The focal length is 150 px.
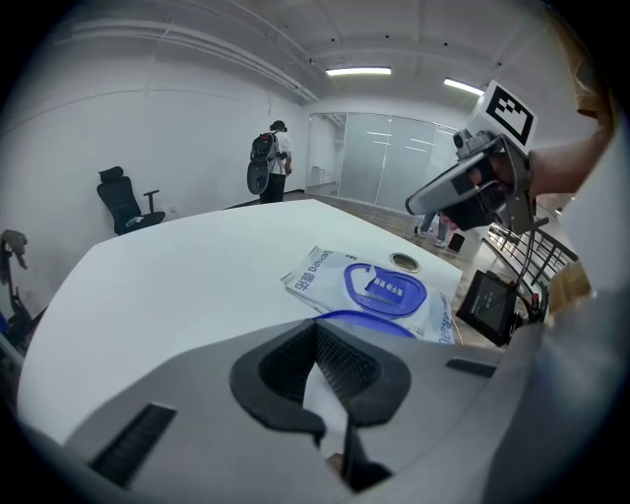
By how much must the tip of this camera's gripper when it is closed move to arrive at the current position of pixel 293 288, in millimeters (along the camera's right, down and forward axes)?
(-34, -1, 85)

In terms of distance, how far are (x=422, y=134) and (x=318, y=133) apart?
9.226ft

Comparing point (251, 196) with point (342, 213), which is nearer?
point (342, 213)

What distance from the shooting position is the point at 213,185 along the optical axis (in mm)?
2191

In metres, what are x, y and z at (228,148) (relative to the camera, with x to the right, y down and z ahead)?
(-1.518, -1.838, 2.156)

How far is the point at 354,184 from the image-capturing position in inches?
153.86

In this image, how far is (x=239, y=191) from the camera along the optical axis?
9.067ft

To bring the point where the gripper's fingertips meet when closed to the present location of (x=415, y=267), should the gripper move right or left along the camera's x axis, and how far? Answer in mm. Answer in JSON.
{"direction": "right", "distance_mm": 201}

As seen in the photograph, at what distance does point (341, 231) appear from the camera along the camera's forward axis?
38.7cm

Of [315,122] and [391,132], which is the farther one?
[315,122]

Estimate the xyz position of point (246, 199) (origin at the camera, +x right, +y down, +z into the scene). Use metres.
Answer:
(-1.460, -1.113, 3.009)

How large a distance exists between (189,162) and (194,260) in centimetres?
256.2

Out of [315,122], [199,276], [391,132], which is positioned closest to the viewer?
[199,276]

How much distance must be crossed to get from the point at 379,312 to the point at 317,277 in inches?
3.68

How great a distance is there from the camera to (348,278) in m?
0.198

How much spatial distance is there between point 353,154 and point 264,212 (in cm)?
414.2

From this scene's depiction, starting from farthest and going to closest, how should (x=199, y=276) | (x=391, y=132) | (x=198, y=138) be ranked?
(x=391, y=132), (x=198, y=138), (x=199, y=276)

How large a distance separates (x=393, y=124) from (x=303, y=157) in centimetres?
273.0

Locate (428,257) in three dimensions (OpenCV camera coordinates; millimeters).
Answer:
(274, 18, 302)

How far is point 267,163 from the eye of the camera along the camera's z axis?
1652 mm

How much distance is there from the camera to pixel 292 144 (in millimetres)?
3620

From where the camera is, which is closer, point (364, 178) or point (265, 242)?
point (265, 242)

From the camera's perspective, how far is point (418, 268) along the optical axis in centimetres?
26.1

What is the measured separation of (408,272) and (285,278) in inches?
8.74

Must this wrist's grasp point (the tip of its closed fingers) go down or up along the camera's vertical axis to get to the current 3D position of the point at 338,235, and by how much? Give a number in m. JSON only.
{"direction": "up", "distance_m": 0.089}

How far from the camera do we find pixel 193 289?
0.181m

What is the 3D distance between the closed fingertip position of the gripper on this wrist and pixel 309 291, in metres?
0.081
